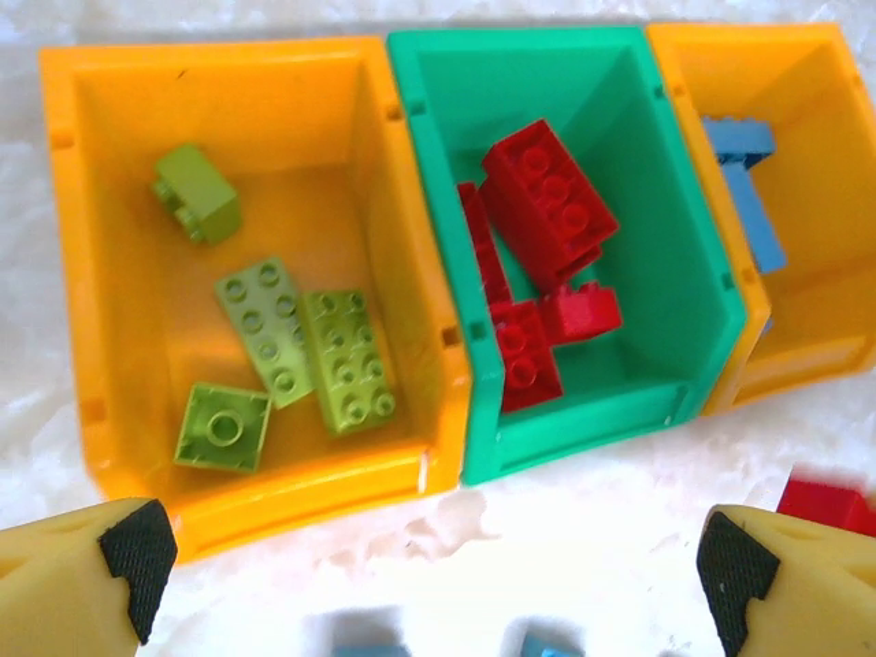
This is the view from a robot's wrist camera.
Tell me how far into the scene the blue brick at <764, 245> sits, measured from the camera. Use cm. Roughly is fine. -> about 29 cm
What's the end-to-end length of the lime green brick at <353, 393> (cm)? Roughly is fine. -> about 6 cm
Would you say the lime green brick at <353, 393> is wider than 5 cm? Yes or no? -> no
Find the depth of the lime green brick at <353, 393>. Use cm. Roughly is fine. -> about 23 cm
